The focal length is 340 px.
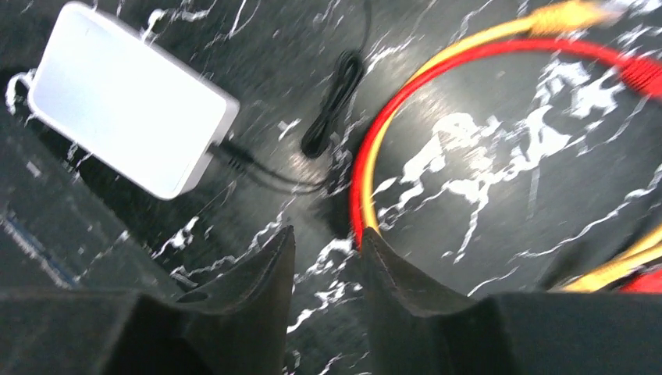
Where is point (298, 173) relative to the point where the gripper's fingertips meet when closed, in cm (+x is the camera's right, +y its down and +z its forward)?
(-1.3, -2.9, 6.2)

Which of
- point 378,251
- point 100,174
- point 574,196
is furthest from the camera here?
point 100,174

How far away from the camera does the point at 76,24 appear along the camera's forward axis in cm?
18.0

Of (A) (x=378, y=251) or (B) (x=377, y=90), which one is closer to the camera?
(A) (x=378, y=251)

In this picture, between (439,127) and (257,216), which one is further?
(257,216)

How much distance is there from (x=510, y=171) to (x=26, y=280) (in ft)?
1.124

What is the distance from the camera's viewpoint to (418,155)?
20.2 centimetres

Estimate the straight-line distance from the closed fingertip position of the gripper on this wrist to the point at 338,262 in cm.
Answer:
7.9

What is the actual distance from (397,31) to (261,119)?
0.307 ft

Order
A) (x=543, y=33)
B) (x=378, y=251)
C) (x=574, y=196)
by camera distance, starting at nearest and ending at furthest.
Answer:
1. (x=378, y=251)
2. (x=543, y=33)
3. (x=574, y=196)

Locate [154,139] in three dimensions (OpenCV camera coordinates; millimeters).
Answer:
(-101, -29, 191)

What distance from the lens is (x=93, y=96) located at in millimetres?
189

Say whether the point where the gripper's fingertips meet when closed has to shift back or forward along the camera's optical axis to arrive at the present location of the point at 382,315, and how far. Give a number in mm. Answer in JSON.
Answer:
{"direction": "back", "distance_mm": 65}

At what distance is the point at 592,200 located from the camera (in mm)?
198

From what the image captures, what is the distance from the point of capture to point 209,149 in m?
0.196

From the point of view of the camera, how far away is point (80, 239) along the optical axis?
0.239m

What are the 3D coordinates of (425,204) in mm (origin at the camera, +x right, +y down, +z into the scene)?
(57, 8, 208)

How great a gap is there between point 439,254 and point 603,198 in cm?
10.0

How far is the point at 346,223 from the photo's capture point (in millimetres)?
215

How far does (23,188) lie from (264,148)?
6.99 inches

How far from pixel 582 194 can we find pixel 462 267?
0.082 meters

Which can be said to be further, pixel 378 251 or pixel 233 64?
pixel 233 64

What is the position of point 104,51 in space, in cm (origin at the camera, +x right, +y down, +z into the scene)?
(-12.4, -7.6, 18.3)

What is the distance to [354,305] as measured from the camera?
22.8 cm

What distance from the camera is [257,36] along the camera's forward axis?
19.5 cm

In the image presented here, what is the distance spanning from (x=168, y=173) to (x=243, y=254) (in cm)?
7.1

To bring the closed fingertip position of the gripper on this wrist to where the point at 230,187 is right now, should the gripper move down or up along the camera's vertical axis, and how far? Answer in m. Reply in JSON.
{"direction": "up", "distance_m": 0.020}
